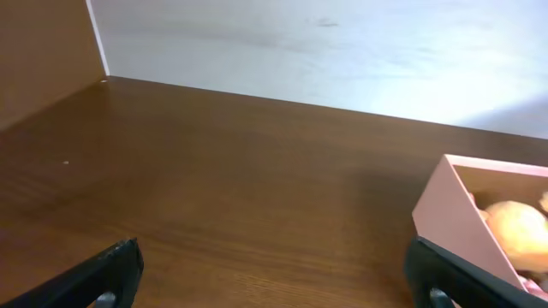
the yellow plush toy at 516,222 depth estimate ... 0.270 m
left/right shift for the yellow plush toy at 516,222 ... 0.238 m right
